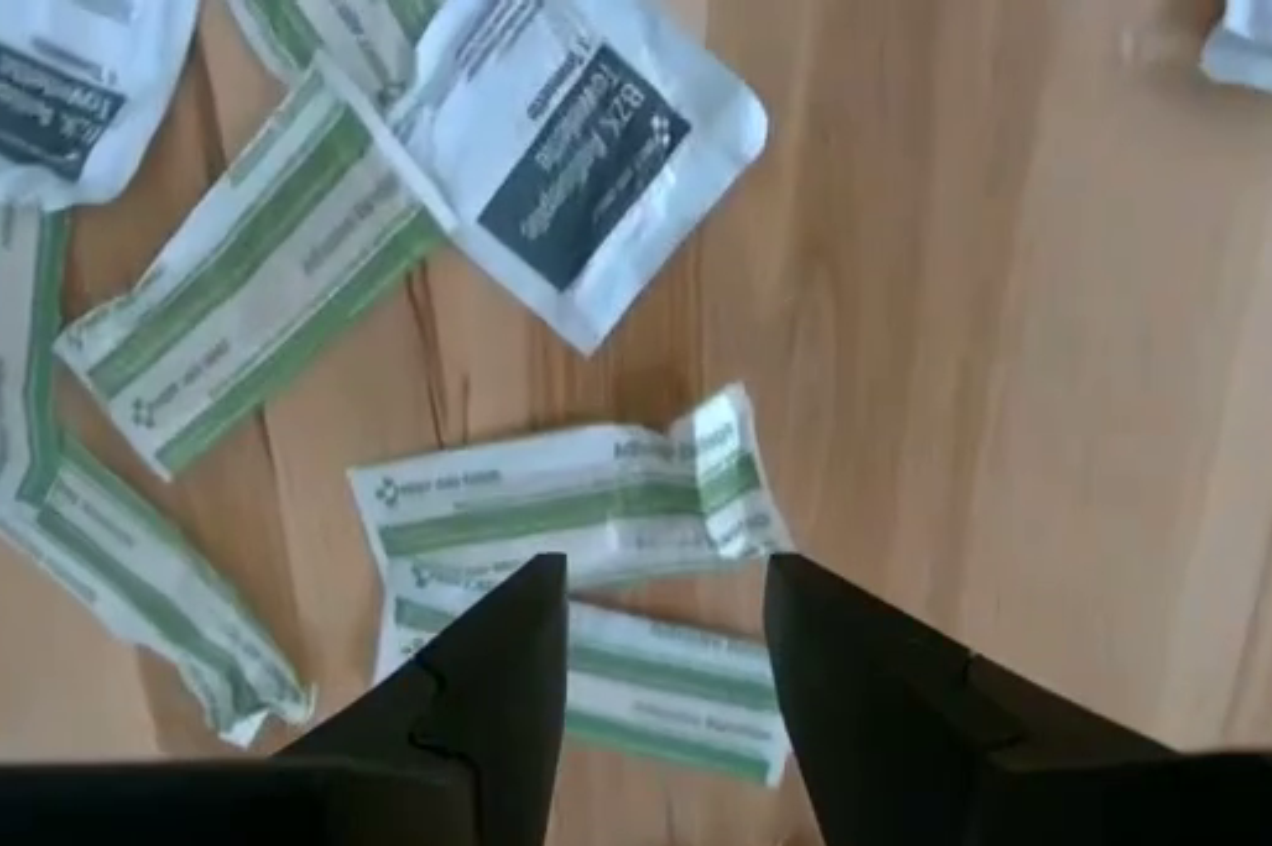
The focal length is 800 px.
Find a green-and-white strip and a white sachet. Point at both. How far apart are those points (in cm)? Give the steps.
Green-and-white strip: pixel (308, 231), depth ≈ 14.6 cm
White sachet: pixel (33, 82), depth ≈ 14.4 cm
Difference in the image plane ≈ 5.7 cm
Depth difference = 14.6 − 14.4 = 0.2 cm
Distance = √(difference in the image plane² + depth difference²) = √(5.7² + 0.2²) = 5.7 cm
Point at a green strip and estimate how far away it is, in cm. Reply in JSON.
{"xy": [402, 251], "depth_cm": 14.5}
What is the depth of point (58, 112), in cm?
14.5
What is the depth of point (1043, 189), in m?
0.128
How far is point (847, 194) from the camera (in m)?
0.132
